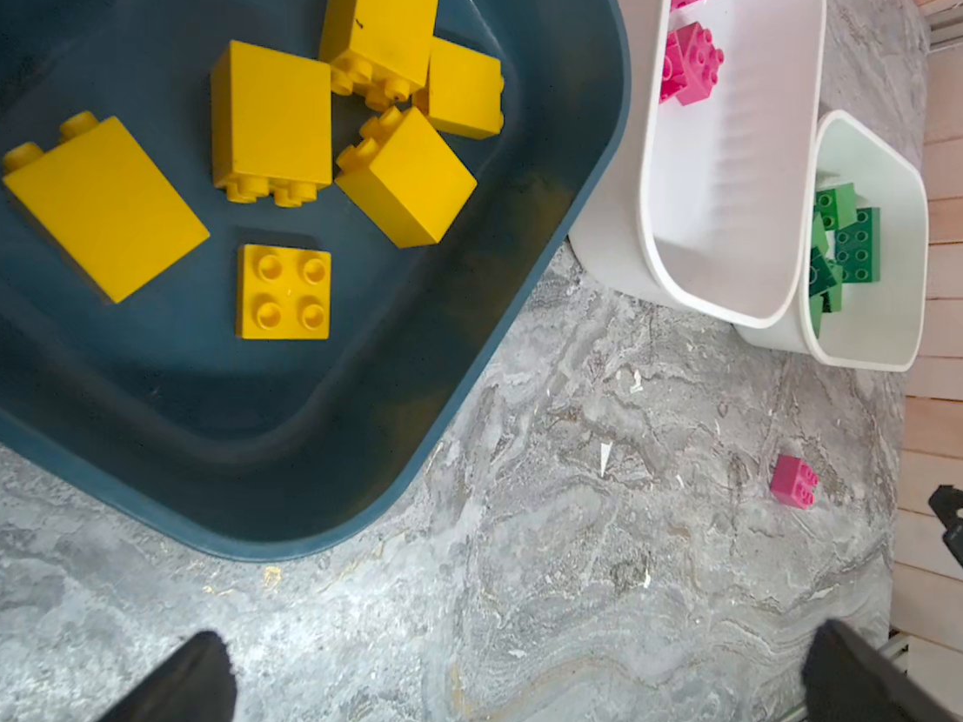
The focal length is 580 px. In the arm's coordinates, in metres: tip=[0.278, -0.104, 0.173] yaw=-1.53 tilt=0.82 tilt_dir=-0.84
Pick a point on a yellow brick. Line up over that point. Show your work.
Yellow brick: at (96, 190)
Where the gripper would land: (271, 503)
Error right in the image: about -0.044 m
Error up in the image: about 0.087 m
Image right, in the arm's axes = (cos(yaw), sin(yaw)) = (cos(-1.53), sin(-1.53)) = (0.041, -0.999)
Image up, in the arm's axes = (-sin(yaw), cos(yaw)) = (0.999, 0.041)
Move = error right * image right + error up * image up = -0.044 * (0.041, -0.999) + 0.087 * (0.999, 0.041) = (0.085, 0.048) m
New position = tip + move = (0.278, -0.104) + (0.085, 0.048) = (0.363, -0.056) m
Length of the move = sqrt(0.085^2 + 0.048^2) = 0.098 m
Lined up already (within 0.02 m)? 0.098 >= 0.02, so no
